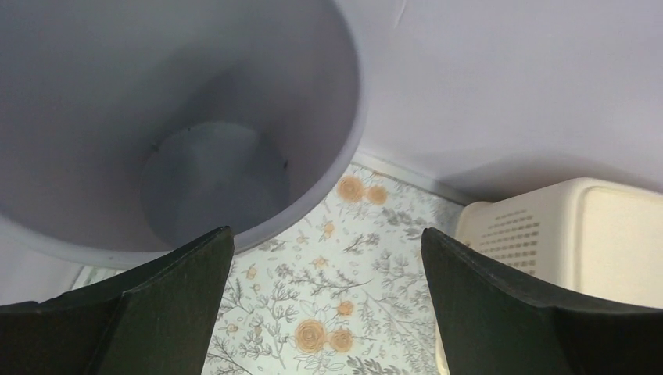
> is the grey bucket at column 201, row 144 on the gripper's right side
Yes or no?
No
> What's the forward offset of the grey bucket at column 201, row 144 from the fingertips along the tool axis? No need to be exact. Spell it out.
Twenty-six centimetres
